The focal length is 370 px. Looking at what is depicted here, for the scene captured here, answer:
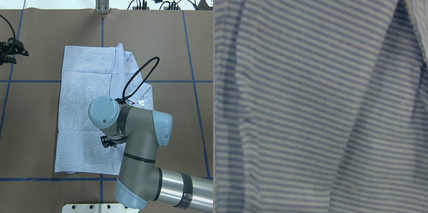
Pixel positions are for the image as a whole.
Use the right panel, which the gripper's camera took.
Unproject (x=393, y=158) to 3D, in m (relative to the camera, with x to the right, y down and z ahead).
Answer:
(0.033, 0.024, 0.178)

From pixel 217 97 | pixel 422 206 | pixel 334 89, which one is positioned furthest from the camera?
pixel 422 206

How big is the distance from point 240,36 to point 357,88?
0.180ft

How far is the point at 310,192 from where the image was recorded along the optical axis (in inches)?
6.24

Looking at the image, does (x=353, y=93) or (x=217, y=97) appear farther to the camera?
(x=353, y=93)

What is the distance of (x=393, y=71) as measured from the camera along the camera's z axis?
0.171 m

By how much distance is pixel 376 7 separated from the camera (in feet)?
0.534

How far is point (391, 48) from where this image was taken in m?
0.170

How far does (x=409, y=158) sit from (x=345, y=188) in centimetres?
3.4

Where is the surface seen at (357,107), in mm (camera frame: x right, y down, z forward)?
(16, 0, 166)

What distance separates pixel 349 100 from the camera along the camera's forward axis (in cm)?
16.4

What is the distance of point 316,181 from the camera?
0.525 ft

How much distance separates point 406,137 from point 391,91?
2.4 cm

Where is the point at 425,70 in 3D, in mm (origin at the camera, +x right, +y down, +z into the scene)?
(47, -17, 181)

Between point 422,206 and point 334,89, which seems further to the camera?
point 422,206

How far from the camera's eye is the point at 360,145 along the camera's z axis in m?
0.170

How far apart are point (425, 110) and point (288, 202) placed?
7.8 centimetres

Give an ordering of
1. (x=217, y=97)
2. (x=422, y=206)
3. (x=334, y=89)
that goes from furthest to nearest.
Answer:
1. (x=422, y=206)
2. (x=334, y=89)
3. (x=217, y=97)

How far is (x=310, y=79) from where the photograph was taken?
0.158m

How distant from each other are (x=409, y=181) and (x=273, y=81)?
0.082m

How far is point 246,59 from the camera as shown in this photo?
14.5cm

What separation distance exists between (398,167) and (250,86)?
0.264ft

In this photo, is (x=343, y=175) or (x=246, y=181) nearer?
(x=246, y=181)
